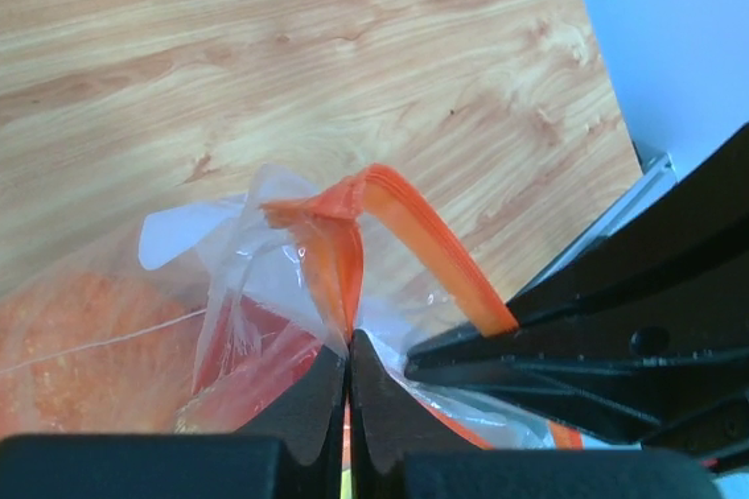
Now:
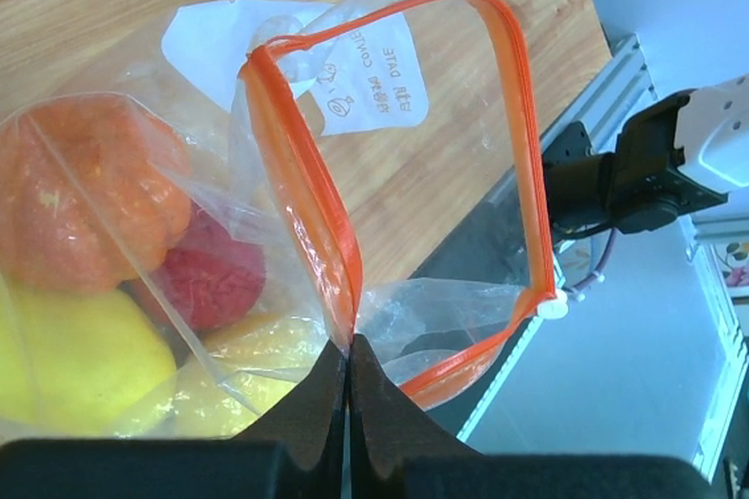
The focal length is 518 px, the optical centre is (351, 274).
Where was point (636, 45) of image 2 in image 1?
[668, 164]
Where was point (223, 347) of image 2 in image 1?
hidden
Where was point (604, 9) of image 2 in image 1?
[636, 130]
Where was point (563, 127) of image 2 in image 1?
[589, 240]
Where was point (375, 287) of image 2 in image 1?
hidden
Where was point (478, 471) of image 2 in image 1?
on the gripper
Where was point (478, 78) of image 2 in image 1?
[507, 190]
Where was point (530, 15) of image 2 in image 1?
[561, 132]
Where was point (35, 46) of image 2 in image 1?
[88, 144]
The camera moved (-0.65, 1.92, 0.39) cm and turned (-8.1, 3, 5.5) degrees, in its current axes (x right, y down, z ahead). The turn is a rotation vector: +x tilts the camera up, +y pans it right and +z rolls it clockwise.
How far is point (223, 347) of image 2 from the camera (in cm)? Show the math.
Match in image 1: hidden, so can't triangulate
Estimated depth ≈ 25.7 cm
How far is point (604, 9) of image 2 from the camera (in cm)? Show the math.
Match in image 1: (636, 130)
Lens distortion: small
With the camera's turn undone = (636, 130) rotated by (8.1, -3, -5.5) degrees = (597, 26)
Disparity in y = 26 - 9 = 17 px
Pixels from centre = 26 - 274 = -248 px
Depth = (focal length * move down - pixels from centre * move ahead) / disparity = (518 * 1.92 - (-248) * 0.39) / 17 = (994.56 - (-96.72)) / 17 = 1091.28 / 17 = 64.2 cm
